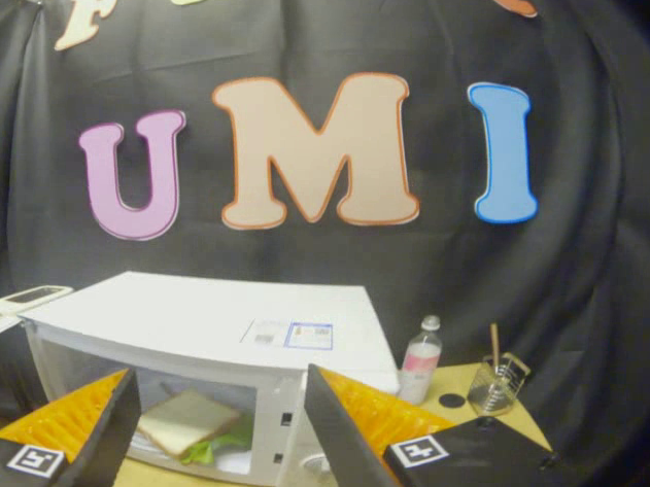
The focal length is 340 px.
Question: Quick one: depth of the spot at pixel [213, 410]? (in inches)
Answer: 16.1

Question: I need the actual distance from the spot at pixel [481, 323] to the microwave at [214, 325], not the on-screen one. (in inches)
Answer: 23.1

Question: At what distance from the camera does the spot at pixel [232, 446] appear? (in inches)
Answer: 13.9

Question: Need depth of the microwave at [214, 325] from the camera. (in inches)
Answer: 12.9

